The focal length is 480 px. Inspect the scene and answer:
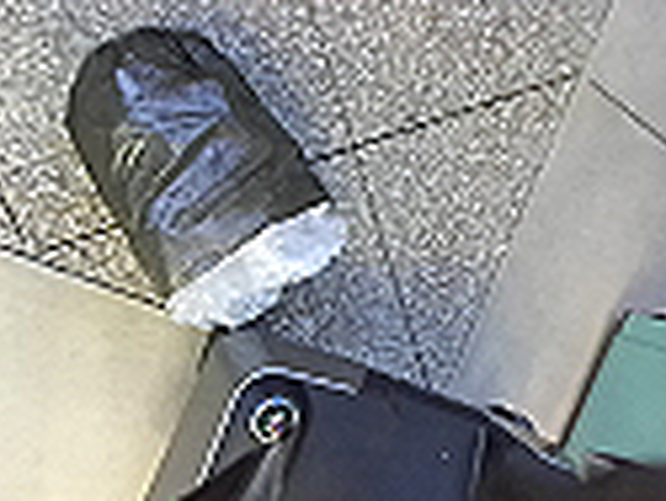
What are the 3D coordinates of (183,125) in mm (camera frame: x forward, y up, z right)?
(614, 158, -187)

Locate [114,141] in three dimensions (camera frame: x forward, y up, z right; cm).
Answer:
(63.7, 14.2, -28.4)

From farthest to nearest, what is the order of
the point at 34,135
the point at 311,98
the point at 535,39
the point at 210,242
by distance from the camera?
1. the point at 535,39
2. the point at 311,98
3. the point at 34,135
4. the point at 210,242

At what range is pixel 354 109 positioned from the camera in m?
0.863

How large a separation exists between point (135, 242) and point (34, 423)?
0.362 meters

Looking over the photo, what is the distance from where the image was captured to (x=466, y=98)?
3.102 ft

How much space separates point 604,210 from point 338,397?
2.790ft

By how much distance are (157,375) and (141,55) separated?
493 millimetres

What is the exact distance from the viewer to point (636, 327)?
104.9 cm

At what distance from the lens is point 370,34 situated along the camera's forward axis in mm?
863

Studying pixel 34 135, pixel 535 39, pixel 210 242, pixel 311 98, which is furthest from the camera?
pixel 535 39

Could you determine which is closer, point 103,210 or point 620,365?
point 103,210

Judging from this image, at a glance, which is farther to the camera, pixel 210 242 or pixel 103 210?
pixel 103 210

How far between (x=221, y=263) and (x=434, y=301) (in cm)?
49.2

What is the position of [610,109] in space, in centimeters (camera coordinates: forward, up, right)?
(108.2, 32.2, 63.0)

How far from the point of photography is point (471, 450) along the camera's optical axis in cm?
68.6

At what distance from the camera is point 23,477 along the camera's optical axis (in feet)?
2.480

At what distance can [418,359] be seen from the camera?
95.7 centimetres

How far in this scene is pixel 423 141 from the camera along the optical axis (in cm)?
91.9

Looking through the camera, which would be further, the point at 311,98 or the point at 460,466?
the point at 311,98

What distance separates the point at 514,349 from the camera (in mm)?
1041

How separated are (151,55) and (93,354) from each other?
46.1 cm

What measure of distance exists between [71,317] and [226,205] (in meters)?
0.346
